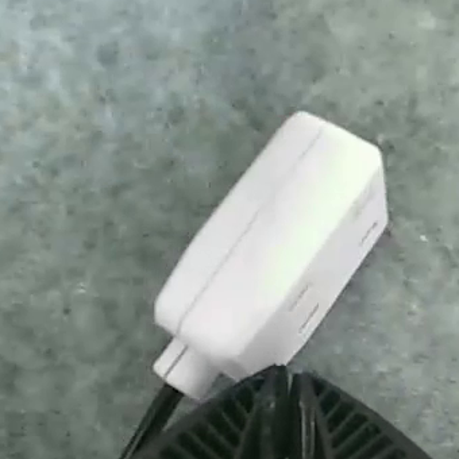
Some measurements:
length of the white outlet block:
6 cm.
